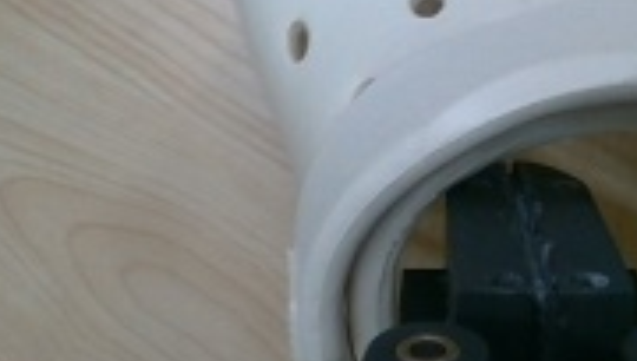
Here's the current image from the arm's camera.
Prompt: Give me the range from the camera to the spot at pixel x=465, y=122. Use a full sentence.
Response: Relative to the camera, the spot at pixel x=465, y=122 sits at a depth of 0.085 meters.

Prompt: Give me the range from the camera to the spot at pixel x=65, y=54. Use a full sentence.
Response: Relative to the camera, the spot at pixel x=65, y=54 sits at a depth of 0.252 meters.

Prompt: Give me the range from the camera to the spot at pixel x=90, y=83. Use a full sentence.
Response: Relative to the camera, the spot at pixel x=90, y=83 sits at a depth of 0.245 meters.

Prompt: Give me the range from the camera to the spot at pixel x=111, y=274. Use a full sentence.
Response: Relative to the camera, the spot at pixel x=111, y=274 sits at a depth of 0.221 meters.

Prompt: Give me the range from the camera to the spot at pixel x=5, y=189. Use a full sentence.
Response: Relative to the camera, the spot at pixel x=5, y=189 sits at a depth of 0.242 meters.

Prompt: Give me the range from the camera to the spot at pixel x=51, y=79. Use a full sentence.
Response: Relative to the camera, the spot at pixel x=51, y=79 sits at a depth of 0.250 meters.

